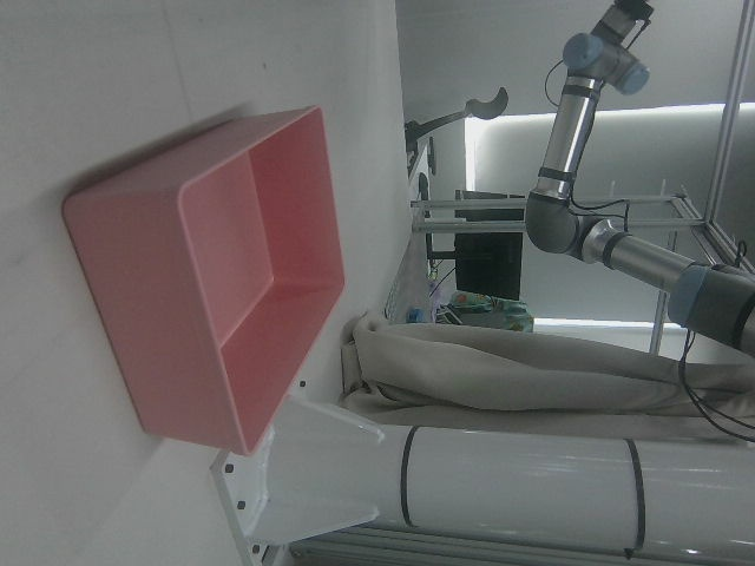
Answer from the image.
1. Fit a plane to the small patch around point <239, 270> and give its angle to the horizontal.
0°
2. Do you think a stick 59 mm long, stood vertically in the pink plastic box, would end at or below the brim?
Yes
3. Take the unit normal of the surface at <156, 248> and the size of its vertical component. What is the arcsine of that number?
4°
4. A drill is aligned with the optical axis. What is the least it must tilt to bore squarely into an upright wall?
13°
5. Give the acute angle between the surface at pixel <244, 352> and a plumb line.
0°
